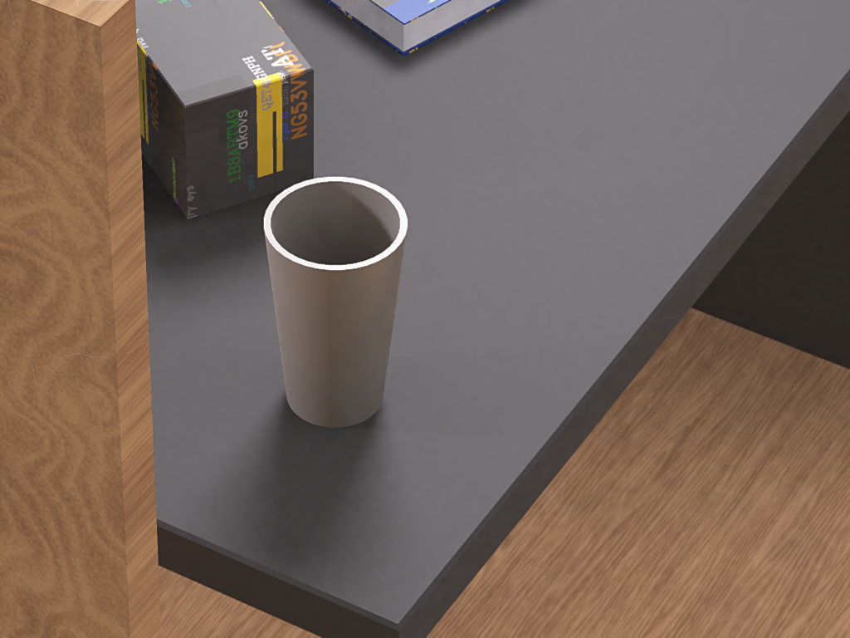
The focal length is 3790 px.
In camera coordinates, the box at (222, 102) has a depth of 1.85m.
From the lens, the cup at (334, 294) is about 1.71m away.
The distance between the lens and point (116, 115) is 1.25m.
The cup at (334, 294) lies at a distance from the box at (222, 102) of about 0.18m.
From the viewpoint of this photo, point (331, 341) is 1.73m away.
Checking point (153, 527) against point (263, 121), the one with less depth is point (153, 527).
Between point (116, 115) and point (153, 527), the distance is 0.20m.
In the depth comparison of point (64, 245) and point (324, 425), the closer one is point (64, 245).
